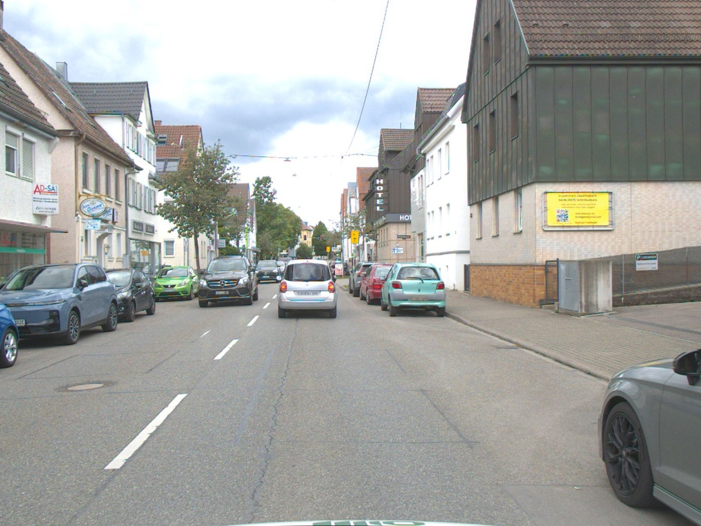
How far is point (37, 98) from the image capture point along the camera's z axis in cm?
2791

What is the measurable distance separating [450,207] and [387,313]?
39.7 ft

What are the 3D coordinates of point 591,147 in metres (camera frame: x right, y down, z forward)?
(6.81, -3.10, 20.19)

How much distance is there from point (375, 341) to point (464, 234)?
1793 cm

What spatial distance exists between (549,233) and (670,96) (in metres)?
5.20

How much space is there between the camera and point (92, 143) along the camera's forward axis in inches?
1137

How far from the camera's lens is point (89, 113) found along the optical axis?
3783 centimetres

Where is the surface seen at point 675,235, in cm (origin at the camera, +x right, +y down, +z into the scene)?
(945, -76, 2083)

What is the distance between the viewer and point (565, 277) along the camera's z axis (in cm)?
1855

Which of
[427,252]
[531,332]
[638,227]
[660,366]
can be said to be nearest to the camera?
[660,366]

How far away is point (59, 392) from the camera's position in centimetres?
921

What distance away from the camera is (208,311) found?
77.3ft

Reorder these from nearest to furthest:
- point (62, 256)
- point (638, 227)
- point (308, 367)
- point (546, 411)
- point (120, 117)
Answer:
1. point (546, 411)
2. point (308, 367)
3. point (638, 227)
4. point (62, 256)
5. point (120, 117)

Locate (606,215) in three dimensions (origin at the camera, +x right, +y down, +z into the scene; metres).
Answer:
(7.43, -1.32, 20.72)

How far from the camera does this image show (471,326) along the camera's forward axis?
58.6ft

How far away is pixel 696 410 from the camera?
12.7 ft

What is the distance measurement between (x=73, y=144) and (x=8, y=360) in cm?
1863

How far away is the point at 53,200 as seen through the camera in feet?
78.4

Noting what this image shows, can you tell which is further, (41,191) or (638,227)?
(41,191)

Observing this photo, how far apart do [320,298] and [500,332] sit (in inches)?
203

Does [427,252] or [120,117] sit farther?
[427,252]

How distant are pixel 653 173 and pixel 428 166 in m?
19.2

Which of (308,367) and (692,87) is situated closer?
(308,367)
